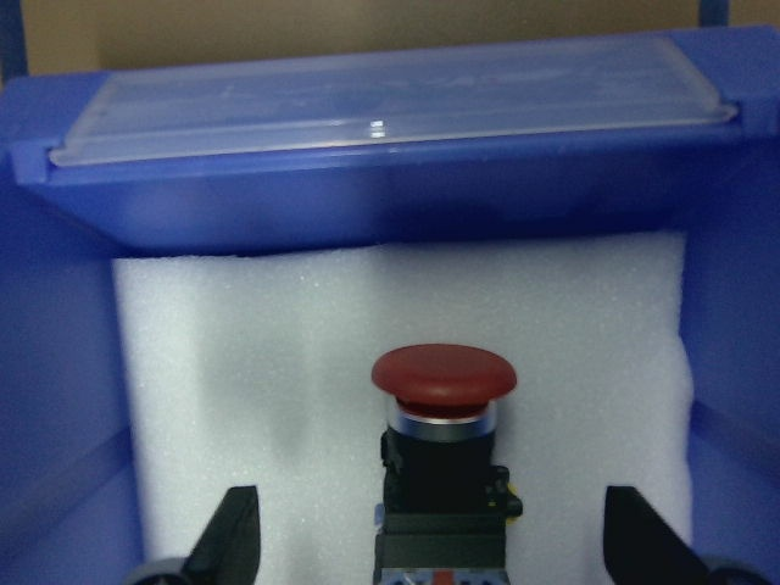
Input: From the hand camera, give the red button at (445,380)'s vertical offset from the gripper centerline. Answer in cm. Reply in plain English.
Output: That's 3.8 cm up, gripper frame.
